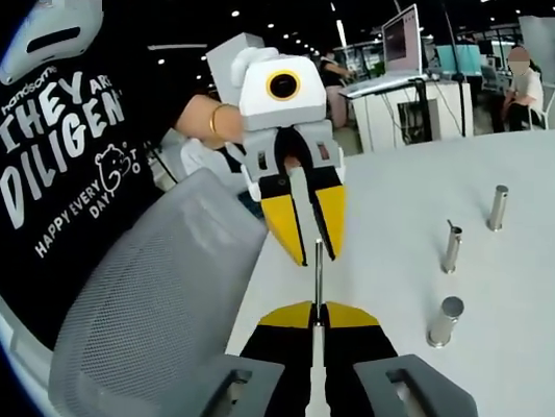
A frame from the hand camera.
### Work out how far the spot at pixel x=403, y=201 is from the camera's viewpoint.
~12.9 inches.

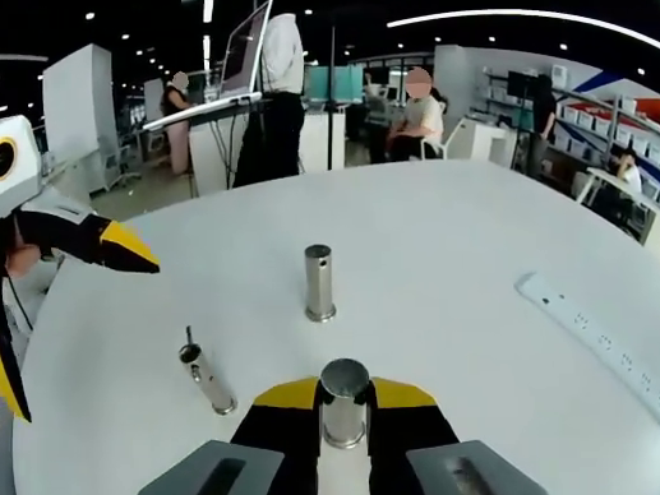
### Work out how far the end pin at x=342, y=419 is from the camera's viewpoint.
~4.3 inches.

